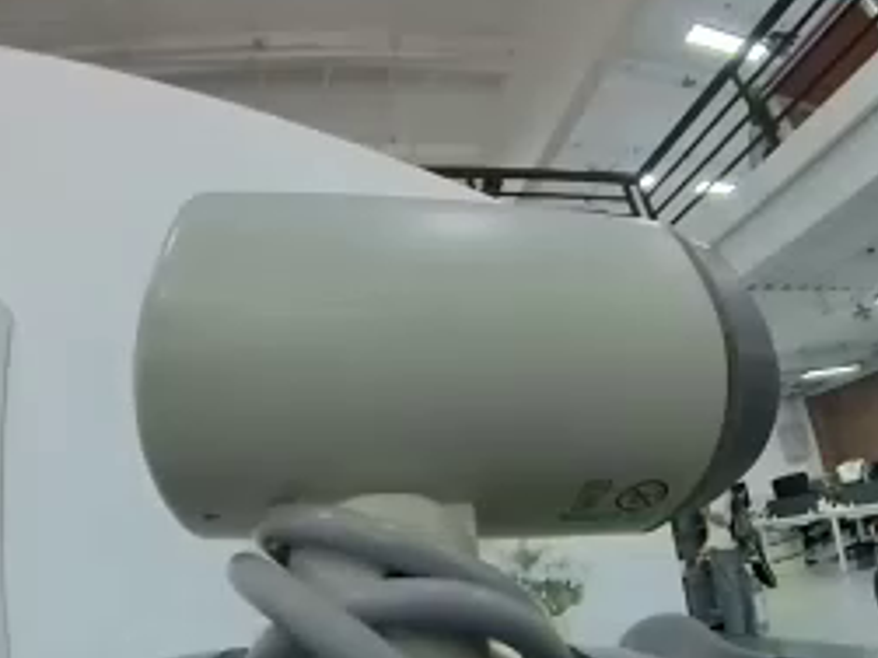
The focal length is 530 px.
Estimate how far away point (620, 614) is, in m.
1.410
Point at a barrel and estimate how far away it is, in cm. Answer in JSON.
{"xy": [456, 362], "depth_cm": 9.9}
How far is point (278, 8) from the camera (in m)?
4.219
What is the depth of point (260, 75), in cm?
490.9
